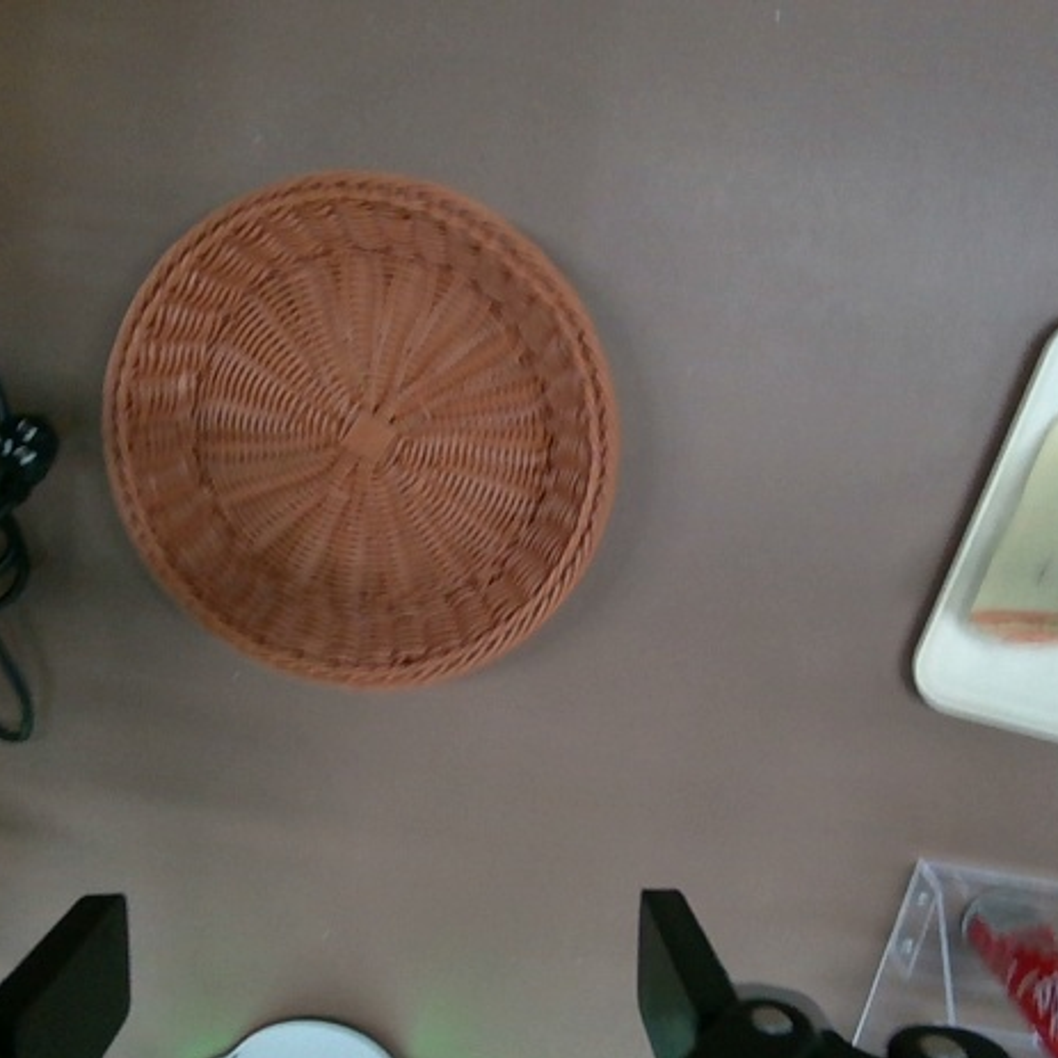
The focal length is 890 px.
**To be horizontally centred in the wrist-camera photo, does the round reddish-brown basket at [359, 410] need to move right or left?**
right

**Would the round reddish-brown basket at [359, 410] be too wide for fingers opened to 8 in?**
yes

